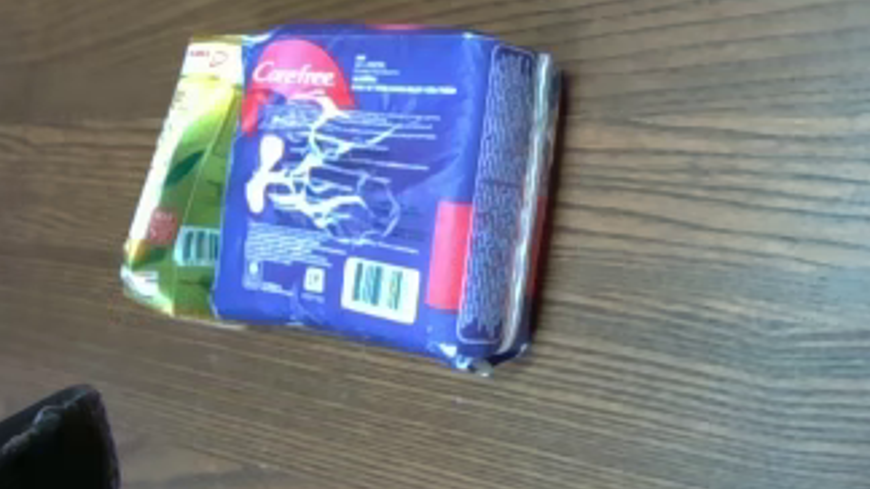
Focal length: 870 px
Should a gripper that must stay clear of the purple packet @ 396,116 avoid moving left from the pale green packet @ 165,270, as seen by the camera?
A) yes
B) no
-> B)
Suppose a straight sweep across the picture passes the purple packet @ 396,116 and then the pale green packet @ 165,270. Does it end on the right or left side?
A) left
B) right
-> A)
